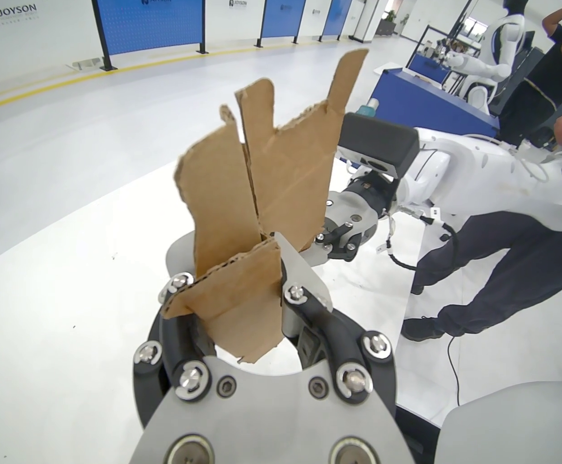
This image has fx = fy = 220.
Q1. Which has the lower depth value, the point at (452, 160) or the point at (193, 73)? Answer in JSON.
A1. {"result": "point at (452, 160)"}

Q2. Quick one: depth of the point at (486, 41)? Give it in feet. Answer in JSON.
A2. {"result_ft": 4.8}

Q3. Between the point at (291, 32) and the point at (219, 188), which is at greater depth? Answer in JSON.
A3. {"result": "point at (291, 32)"}

Q4. How far back from the lens is the point at (109, 125)? Give it in feet. Answer in JSON.
A4. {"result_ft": 5.0}

Q5. Can you measure the point at (307, 15) to the point at (193, 73)? Give it in feet. Answer in JSON.
A5. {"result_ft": 10.9}

Q6. Report the depth value at the point at (307, 15). Give it in feet. Answer in JSON.
A6. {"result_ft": 13.5}

Q7. Calculate the distance from the point at (109, 125) to the point at (291, 32). Give it in feet. Answer in JSON.
A7. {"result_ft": 14.0}

